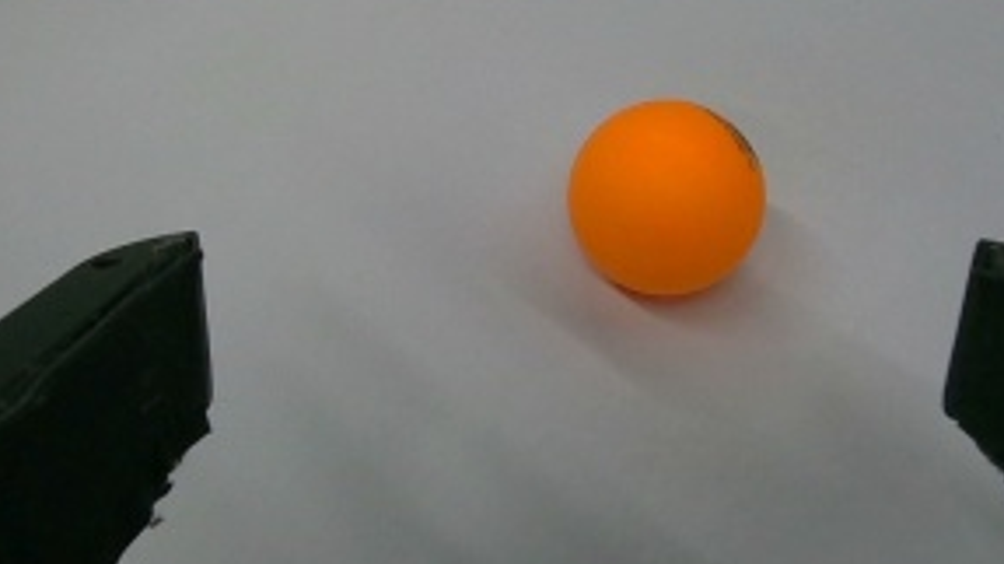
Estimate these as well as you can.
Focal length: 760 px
[INFO] the ball aperture needed (centimeters): 3.8
